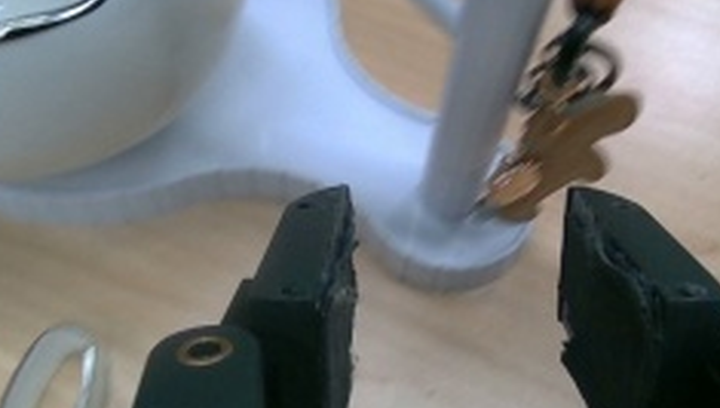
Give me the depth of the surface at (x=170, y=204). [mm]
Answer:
221
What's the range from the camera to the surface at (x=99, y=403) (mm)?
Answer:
191
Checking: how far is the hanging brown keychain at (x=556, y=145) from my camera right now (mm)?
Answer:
180
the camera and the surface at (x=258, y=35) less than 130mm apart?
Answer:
No
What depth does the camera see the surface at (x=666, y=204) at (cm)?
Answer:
23.5
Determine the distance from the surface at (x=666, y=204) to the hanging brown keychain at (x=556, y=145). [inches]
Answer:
3.2
